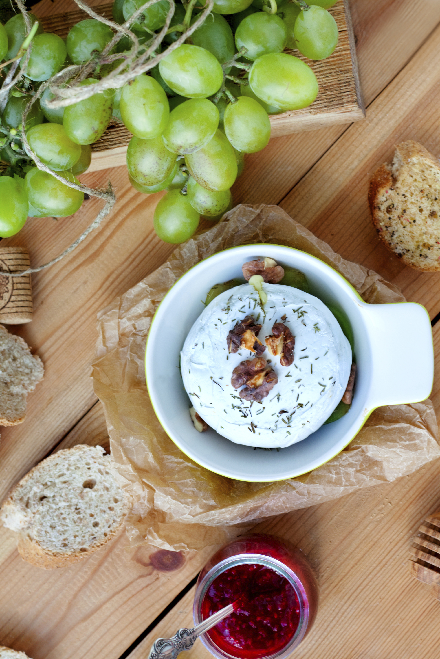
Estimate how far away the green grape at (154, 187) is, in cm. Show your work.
Edge pixels: (129, 181), (176, 171)
Real size ~ 2.6 cm
Apparent size = sqrt((176 - 129)**2 + (181 - 171)**2) = 48 px
Focal length ~ 1440 px
Distance = focal length * real size / apparent size = 1440 * 2.6 / 48 = 78.0 cm
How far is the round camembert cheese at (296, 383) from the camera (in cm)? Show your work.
Edge pixels: (180, 364), (351, 364)
Real size ~ 8.8 cm
Apparent size = 351 - 180 = 171 px
Distance = focal length * real size / apparent size = 1440 * 8.8 / 171 = 74.1 cm
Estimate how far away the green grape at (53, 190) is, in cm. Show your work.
Edge pixels: (26, 193), (84, 193)
Real size ~ 3.0 cm
Apparent size = 84 - 26 = 58 px
Distance = focal length * real size / apparent size = 1440 * 3.0 / 58 = 74.5 cm
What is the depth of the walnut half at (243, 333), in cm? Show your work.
Edge pixels: (251, 316), (251, 351)
Real size ~ 1.8 cm
Apparent size = 351 - 316 = 35 px
Distance = focal length * real size / apparent size = 1440 * 1.8 / 35 = 74.1 cm
